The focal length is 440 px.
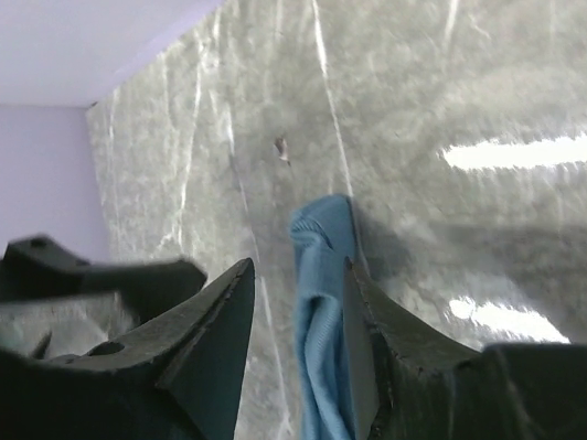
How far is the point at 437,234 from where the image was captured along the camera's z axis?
0.508 ft

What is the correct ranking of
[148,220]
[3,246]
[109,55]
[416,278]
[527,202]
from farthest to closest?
[3,246] → [148,220] → [109,55] → [416,278] → [527,202]

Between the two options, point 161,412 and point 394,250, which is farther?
point 394,250

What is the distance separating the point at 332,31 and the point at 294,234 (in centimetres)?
8.9

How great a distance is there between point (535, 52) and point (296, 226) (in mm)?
113

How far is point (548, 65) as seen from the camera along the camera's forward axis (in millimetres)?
114

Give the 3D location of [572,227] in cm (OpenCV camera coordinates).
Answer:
(7.8, 0.2, 11.6)

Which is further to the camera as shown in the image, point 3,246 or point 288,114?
point 3,246

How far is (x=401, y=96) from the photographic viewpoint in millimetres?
158

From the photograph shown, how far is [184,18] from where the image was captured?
0.288 m

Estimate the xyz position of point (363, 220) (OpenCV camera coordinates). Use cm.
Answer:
(3.0, 0.0, 18.6)

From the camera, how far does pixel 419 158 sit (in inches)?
6.13

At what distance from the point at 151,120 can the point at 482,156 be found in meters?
0.329

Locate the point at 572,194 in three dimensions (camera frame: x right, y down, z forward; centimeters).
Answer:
(7.7, -0.7, 11.5)

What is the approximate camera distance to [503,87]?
0.412ft

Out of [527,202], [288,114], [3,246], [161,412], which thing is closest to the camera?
[161,412]

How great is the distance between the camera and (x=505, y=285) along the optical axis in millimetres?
136

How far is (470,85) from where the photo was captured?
13.4 centimetres

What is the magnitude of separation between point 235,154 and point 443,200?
0.509 ft

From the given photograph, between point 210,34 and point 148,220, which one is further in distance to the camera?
point 148,220

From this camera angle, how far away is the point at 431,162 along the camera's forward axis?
0.498ft

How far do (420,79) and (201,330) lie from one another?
0.114m

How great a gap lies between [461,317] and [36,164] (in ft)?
2.201
